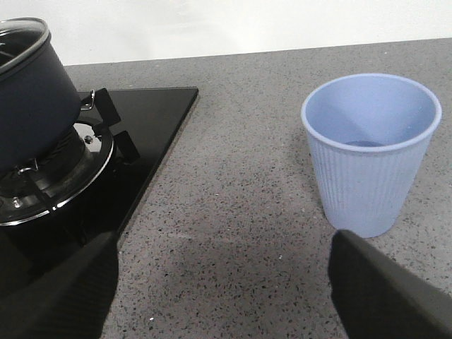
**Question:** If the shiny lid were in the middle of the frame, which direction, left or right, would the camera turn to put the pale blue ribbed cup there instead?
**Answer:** Right.

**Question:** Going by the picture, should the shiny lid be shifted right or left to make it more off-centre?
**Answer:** Left.

